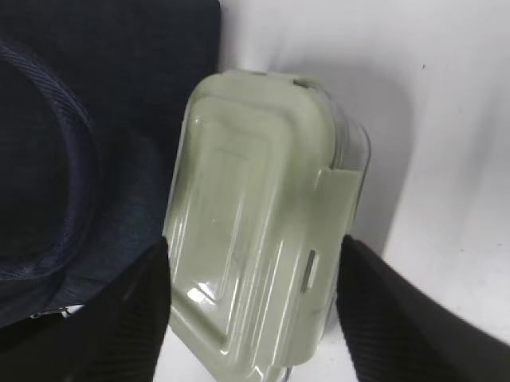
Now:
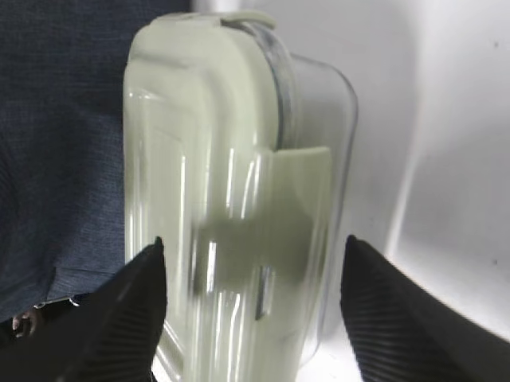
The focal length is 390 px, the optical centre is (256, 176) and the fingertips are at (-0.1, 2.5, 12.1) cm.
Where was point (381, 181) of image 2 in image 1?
[380, 202]
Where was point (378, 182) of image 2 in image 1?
[378, 202]
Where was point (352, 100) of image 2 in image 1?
[368, 144]
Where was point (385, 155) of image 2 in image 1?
[385, 184]
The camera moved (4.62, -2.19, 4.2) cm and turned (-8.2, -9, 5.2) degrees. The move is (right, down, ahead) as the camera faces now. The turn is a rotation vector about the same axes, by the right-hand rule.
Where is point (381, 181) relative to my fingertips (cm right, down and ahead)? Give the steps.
Same point in image 1: (380, 202)
Lens distortion: small
With the camera's turn undone = (380, 202) rotated by (8.2, 9, -5.2) degrees = (452, 131)
Disparity in x = 452 − 381 = 71 px
Pixels from centre = 452 − 256 = 196 px
Depth = (focal length × move right − pixels from centre × move ahead) / disparity = (390 × 4.62 − 196 × 4.2) / 71 = (1801.8 − 823.2) / 71 = 978.6 / 71 = 13.8 cm
Right of the camera = (x − centre x) × depth / focal length = (381 − 256) × 13.8 / 390 = 4.4 cm
Down from the camera = (y − centre y) × depth / focal length = (181 − 176) × 13.8 / 390 = 0.2 cm
Offset = (right, down, depth) − fingertips = (4.4, 0.2, 13.8) − (-0.1, 2.5, 12.1) = (4.5, -2.3, 1.7) cm
Between the fingers? no
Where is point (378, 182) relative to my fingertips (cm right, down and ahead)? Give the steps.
Same point in image 1: (378, 202)
Lens distortion: small
With the camera's turn undone = (378, 202) rotated by (8.2, 9, -5.2) degrees = (449, 131)
Disparity in x = 449 − 378 = 71 px
Pixels from centre = 449 − 256 = 193 px
Depth = (focal length × move right − pixels from centre × move ahead) / disparity = (390 × 4.62 − 193 × 4.2) / 71 = (1801.8 − 810.6) / 71 = 991.2 / 71 = 14.0 cm
Right of the camera = (x − centre x) × depth / focal length = (378 − 256) × 14.0 / 390 = 4.4 cm
Down from the camera = (y − centre y) × depth / focal length = (182 − 176) × 14.0 / 390 = 0.2 cm
Offset = (right, down, depth) − fingertips = (4.4, 0.2, 14.0) − (-0.1, 2.5, 12.1) = (4.5, -2.3, 1.9) cm
Between the fingers? no
